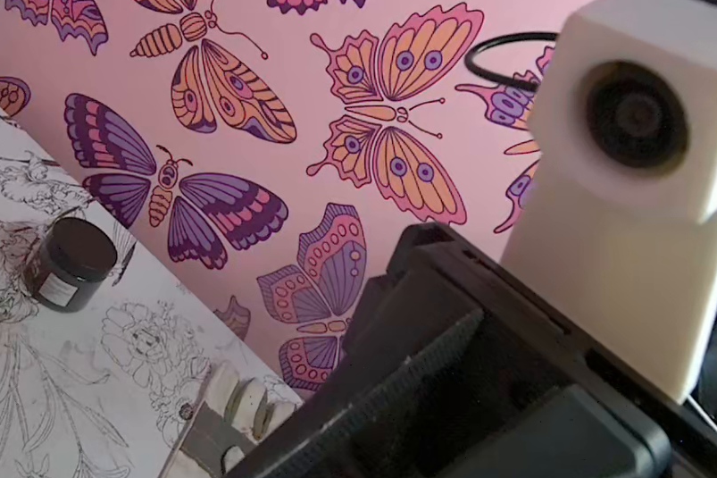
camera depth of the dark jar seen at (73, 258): 57.0 cm
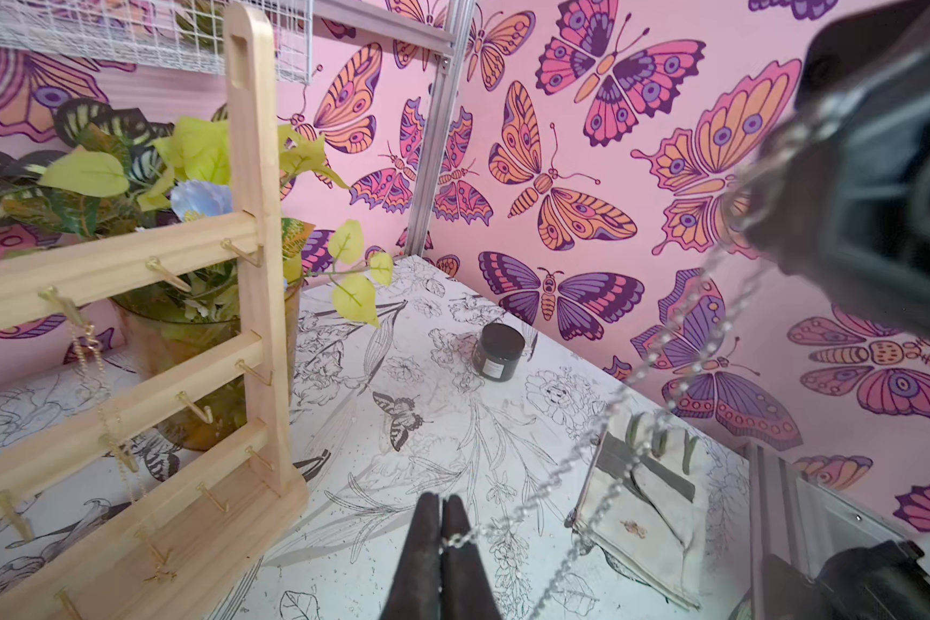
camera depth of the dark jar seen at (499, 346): 55.5 cm
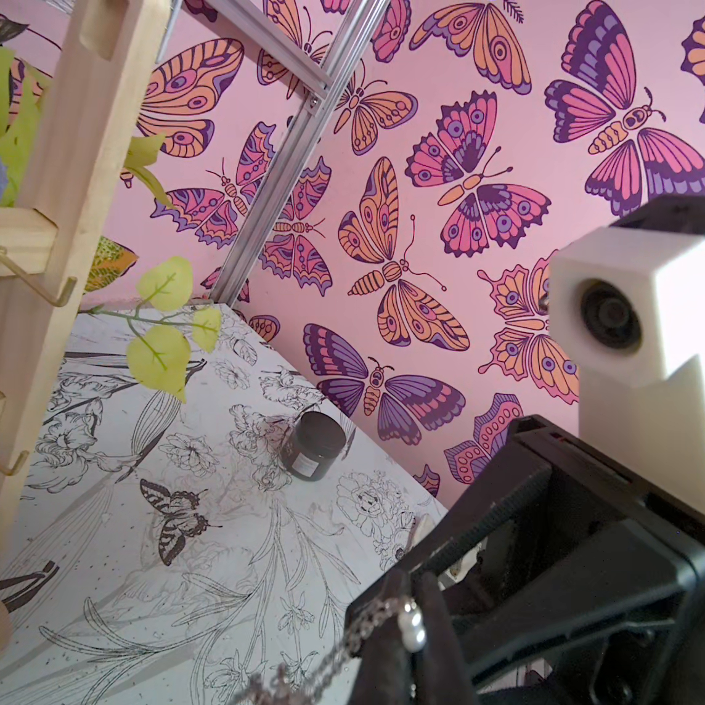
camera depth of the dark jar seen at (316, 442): 54.4 cm
